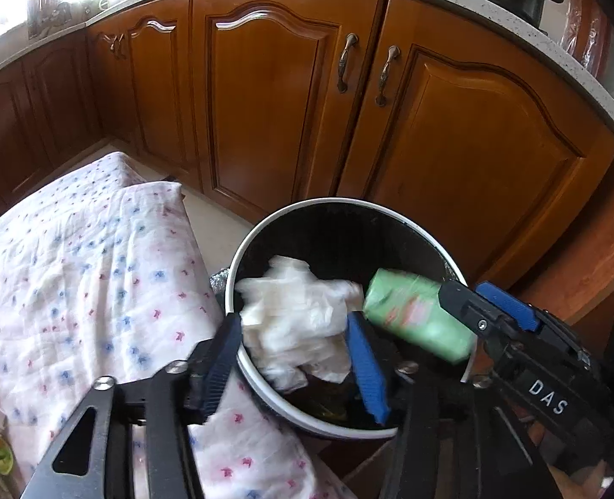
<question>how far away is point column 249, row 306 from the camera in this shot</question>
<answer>6.1 inches</answer>
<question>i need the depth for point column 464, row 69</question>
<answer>10.6 inches</answer>
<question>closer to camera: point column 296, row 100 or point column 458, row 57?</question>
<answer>point column 458, row 57</answer>
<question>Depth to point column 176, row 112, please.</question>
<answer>25.6 inches</answer>
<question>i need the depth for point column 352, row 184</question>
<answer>20.7 inches</answer>
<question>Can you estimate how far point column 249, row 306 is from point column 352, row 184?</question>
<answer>16.9 inches</answer>
